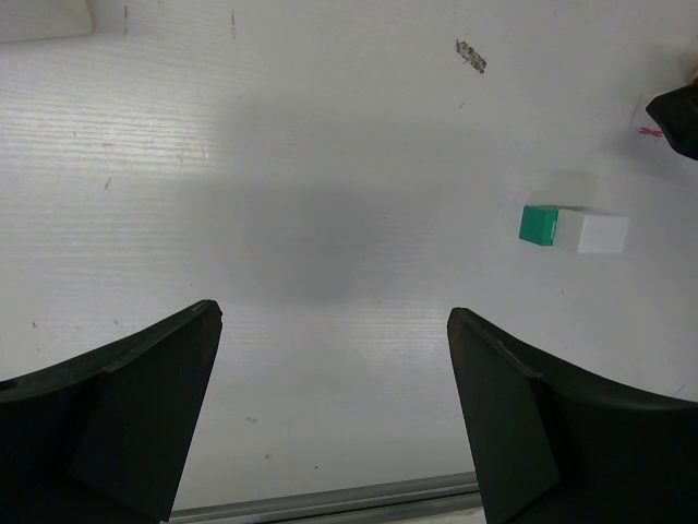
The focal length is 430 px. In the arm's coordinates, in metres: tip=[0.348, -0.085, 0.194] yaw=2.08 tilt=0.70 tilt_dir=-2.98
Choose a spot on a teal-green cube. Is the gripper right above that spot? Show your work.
Teal-green cube: pixel (539, 218)
Where the gripper would land: (274, 234)
Error right in the picture ≈ 0.216 m
Error up in the picture ≈ 0.009 m
Picture right, in the arm's axes = (cos(yaw), sin(yaw)) = (cos(2.08), sin(2.08)) = (-0.487, 0.873)
Picture up, in the arm's axes = (-sin(yaw), cos(yaw)) = (-0.873, -0.487)
Move = error right * picture right + error up * picture up = 0.216 * (-0.487, 0.873) + 0.009 * (-0.873, -0.487) = (-0.113, 0.184) m
New position = tip + move = (0.348, -0.085) + (-0.113, 0.184) = (0.235, 0.099) m
Distance to move = sqrt((-0.113)^2 + 0.184^2) = 0.216 m
Lined up (within 0.02 m)? 0.216 >= 0.02, so no
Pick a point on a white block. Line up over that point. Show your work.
White block: pixel (585, 229)
Where the gripper would land: (274, 234)
Error right in the picture ≈ 0.227 m
Error up in the picture ≈ 0.005 m
Picture right, in the arm's axes = (cos(yaw), sin(yaw)) = (cos(2.08), sin(2.08)) = (-0.487, 0.873)
Picture up, in the arm's axes = (-sin(yaw), cos(yaw)) = (-0.873, -0.487)
Move = error right * picture right + error up * picture up = 0.227 * (-0.487, 0.873) + 0.005 * (-0.873, -0.487) = (-0.115, 0.196) m
New position = tip + move = (0.348, -0.085) + (-0.115, 0.196) = (0.233, 0.111) m
Distance to move = sqrt((-0.115)^2 + 0.196^2) = 0.227 m
Lined up already (within 0.02 m)? 0.227 >= 0.02, so no
